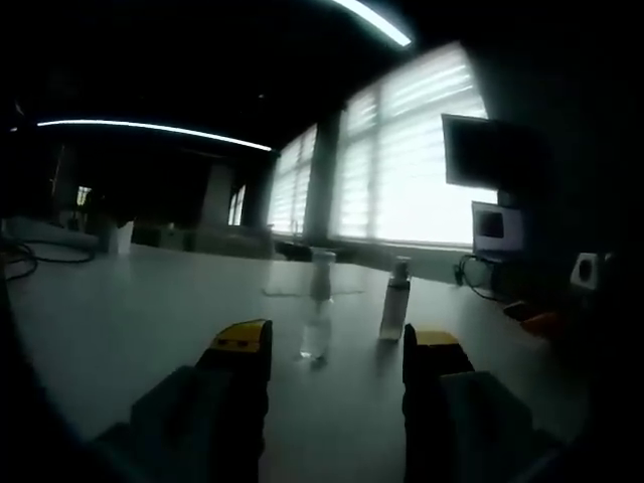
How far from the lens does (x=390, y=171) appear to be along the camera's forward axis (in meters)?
1.758

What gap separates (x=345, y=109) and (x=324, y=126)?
47.4 cm

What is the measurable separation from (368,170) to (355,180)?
20.4cm

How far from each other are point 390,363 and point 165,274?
0.564 metres

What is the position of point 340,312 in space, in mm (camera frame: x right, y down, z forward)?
(24, 157, 399)

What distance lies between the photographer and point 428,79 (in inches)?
55.53

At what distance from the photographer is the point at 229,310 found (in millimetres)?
324

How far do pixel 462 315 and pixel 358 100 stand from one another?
2582 millimetres

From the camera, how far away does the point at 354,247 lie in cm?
200.6

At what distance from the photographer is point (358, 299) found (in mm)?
513

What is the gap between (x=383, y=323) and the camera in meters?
0.280

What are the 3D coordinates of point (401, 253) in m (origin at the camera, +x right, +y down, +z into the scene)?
(0.556, 0.160, 1.549)

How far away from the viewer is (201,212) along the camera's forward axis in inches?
157.48

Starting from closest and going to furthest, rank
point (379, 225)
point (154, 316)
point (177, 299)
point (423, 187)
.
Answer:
1. point (154, 316)
2. point (177, 299)
3. point (423, 187)
4. point (379, 225)

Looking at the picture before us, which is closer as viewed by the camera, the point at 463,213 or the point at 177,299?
the point at 177,299

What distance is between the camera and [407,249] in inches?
59.85

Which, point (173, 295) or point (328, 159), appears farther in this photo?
point (328, 159)
